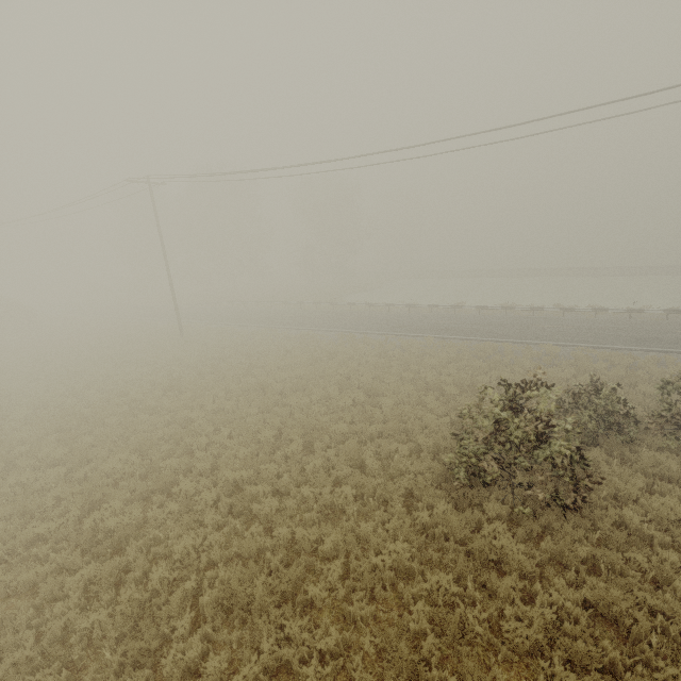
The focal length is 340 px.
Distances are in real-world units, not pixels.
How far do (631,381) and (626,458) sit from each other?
19.3ft

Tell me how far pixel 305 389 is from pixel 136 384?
29.9 feet

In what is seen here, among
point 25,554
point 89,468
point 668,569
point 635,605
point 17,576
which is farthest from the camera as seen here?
point 89,468

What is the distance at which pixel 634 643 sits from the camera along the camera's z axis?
229 inches

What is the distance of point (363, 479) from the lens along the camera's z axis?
9.33 m

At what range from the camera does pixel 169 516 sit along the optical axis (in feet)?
29.5

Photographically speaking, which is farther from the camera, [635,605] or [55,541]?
[55,541]

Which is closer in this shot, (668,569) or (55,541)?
(668,569)

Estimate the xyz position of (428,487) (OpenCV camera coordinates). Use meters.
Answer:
(2.37, 3.97, 9.18)

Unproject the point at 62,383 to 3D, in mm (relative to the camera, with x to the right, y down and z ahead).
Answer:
(-15041, 2330, 18406)

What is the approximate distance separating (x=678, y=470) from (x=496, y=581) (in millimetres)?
6756

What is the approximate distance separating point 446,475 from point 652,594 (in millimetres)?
4656

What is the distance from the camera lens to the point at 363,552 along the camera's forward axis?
789cm

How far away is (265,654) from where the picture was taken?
5660 mm

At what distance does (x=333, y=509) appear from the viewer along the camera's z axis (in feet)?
30.3

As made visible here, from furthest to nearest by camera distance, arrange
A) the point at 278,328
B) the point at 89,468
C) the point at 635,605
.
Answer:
the point at 278,328
the point at 89,468
the point at 635,605

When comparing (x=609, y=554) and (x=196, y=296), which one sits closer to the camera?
(x=609, y=554)

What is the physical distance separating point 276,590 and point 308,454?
528 centimetres

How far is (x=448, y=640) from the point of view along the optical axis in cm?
606

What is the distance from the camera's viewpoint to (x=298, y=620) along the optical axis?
620cm
